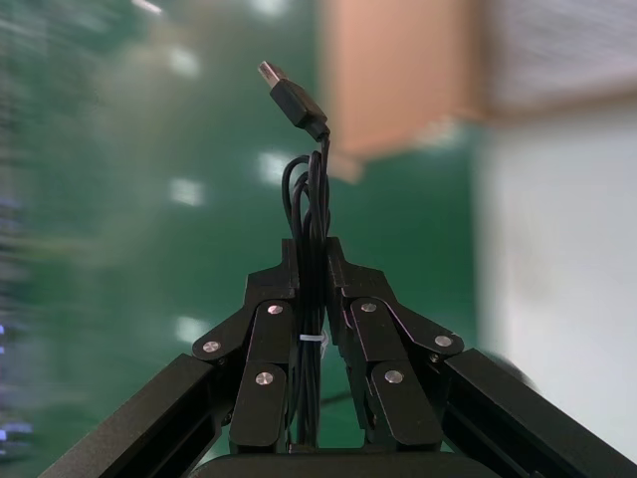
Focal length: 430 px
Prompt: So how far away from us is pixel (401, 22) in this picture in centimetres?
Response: 51.9 centimeters

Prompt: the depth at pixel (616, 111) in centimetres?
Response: 42.2 centimeters

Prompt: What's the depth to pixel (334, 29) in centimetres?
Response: 62.3 centimeters

